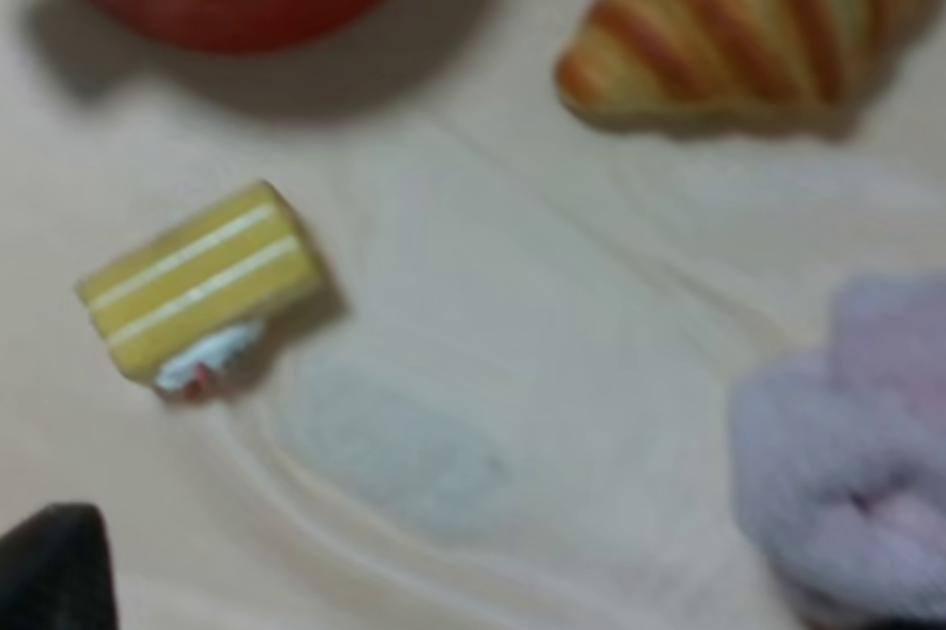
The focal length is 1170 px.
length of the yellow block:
6 centimeters
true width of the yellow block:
3 centimeters
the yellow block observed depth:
34 centimeters
